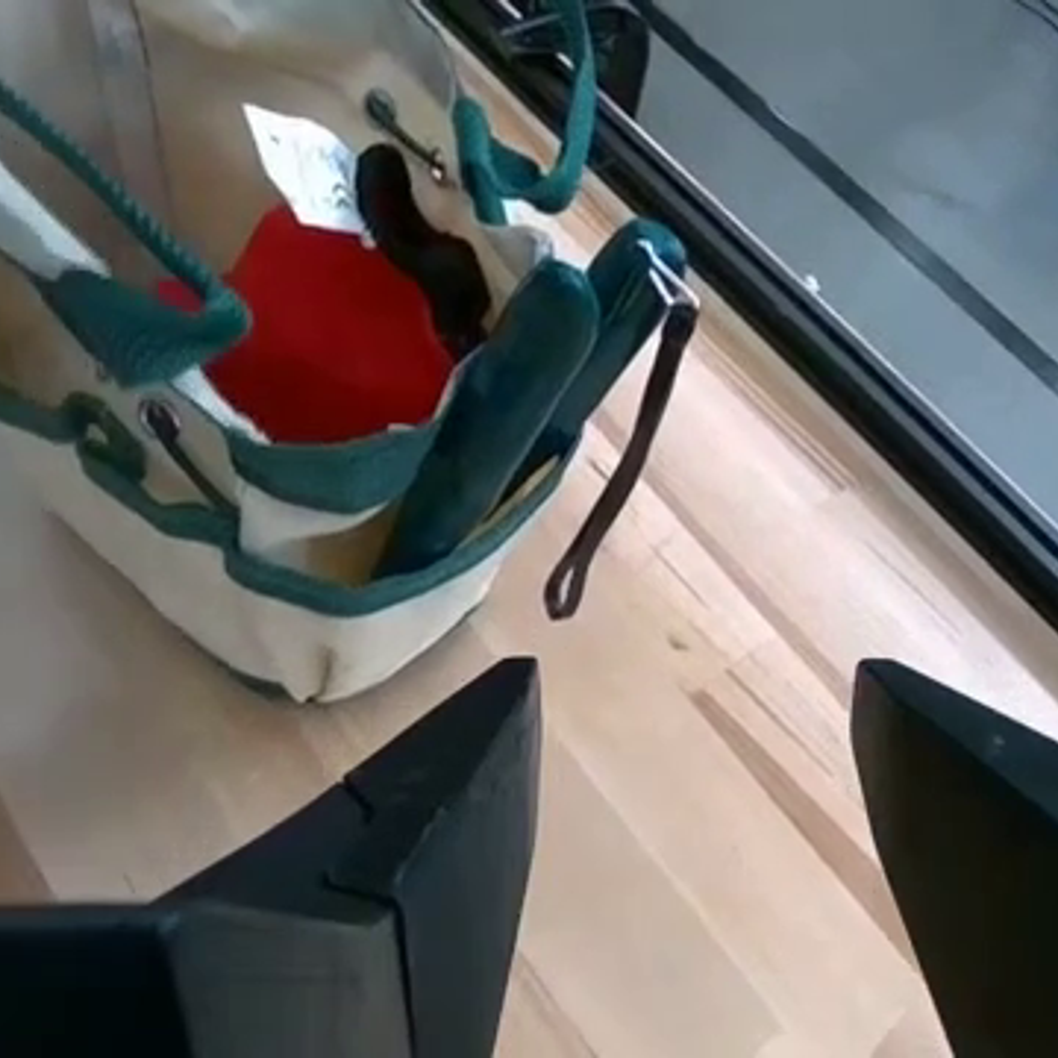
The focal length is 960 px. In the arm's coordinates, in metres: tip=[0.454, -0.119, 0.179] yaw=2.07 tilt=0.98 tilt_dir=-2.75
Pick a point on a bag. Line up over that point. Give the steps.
Bag: at (268, 539)
Spot straight below the gripper: (550, 986)
Error right in the picture ≈ -0.072 m
Error up in the picture ≈ 0.062 m
Picture right, in the arm's axes = (cos(yaw), sin(yaw)) = (cos(2.07), sin(2.07)) = (-0.479, 0.878)
Picture up, in the arm's axes = (-sin(yaw), cos(yaw)) = (-0.878, -0.479)
Move = error right * picture right + error up * picture up = -0.072 * (-0.479, 0.878) + 0.062 * (-0.878, -0.479) = (-0.020, -0.093) m
Goal = tip + move = (0.454, -0.119) + (-0.020, -0.093) = (0.434, -0.212) m
Length of the move = sqrt((-0.020)^2 + (-0.093)^2) = 0.095 m
Lined up to begin with (within 0.02 m)? 0.095 >= 0.02, so no
